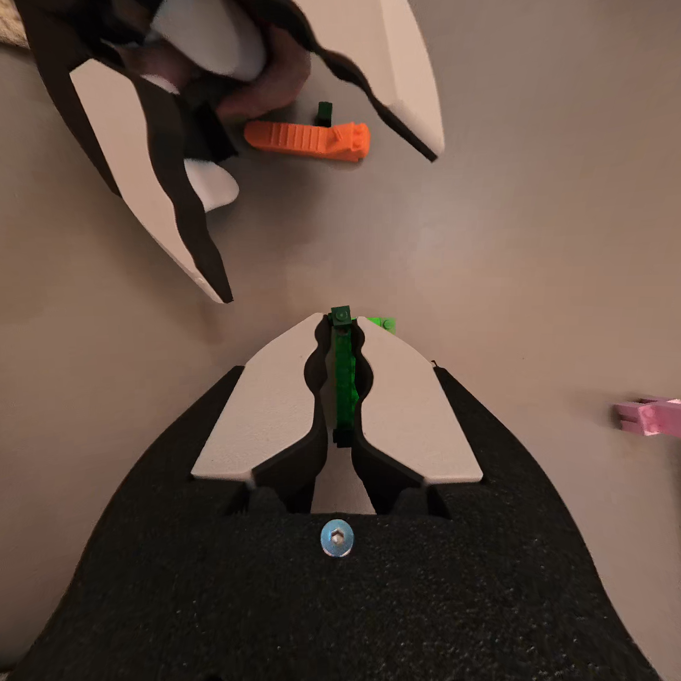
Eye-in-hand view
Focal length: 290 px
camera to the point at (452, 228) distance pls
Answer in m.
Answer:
Close to 0.175 m.
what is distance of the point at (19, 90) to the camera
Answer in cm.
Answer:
Maybe 17.0 cm.
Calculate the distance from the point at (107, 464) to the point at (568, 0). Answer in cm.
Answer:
Estimated: 40.2 cm.
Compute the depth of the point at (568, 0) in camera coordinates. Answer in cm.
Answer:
18.4 cm from the camera.
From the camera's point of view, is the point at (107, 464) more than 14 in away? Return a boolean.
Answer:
false
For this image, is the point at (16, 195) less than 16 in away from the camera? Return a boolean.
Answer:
true
